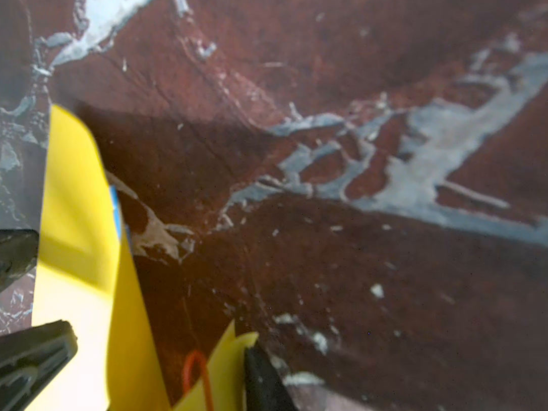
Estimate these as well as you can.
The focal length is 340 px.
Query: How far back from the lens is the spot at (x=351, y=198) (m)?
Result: 0.083
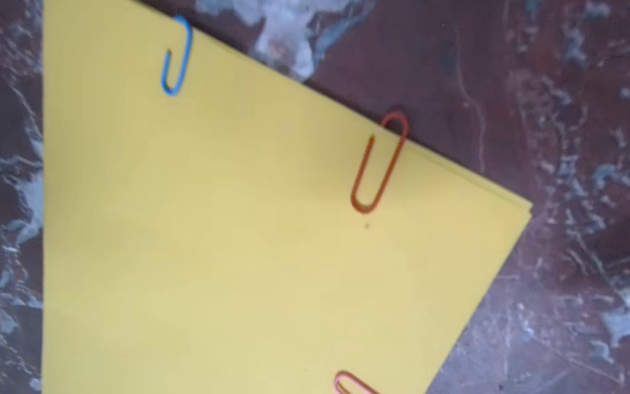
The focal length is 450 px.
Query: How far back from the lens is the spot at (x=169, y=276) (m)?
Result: 0.171
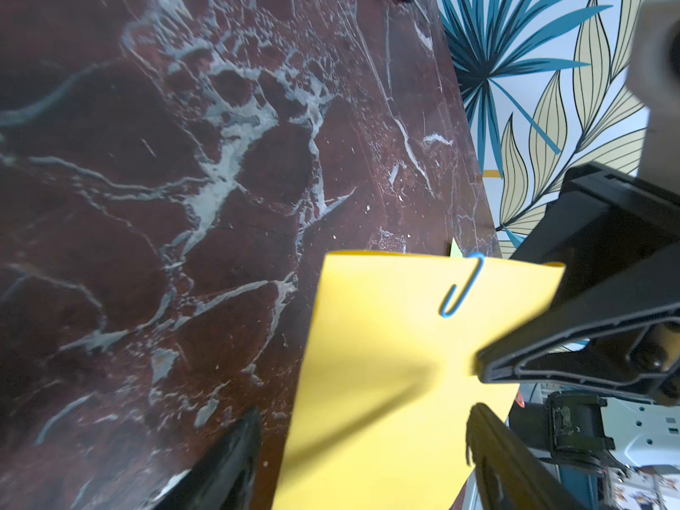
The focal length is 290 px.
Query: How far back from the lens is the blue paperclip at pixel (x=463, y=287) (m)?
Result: 0.085
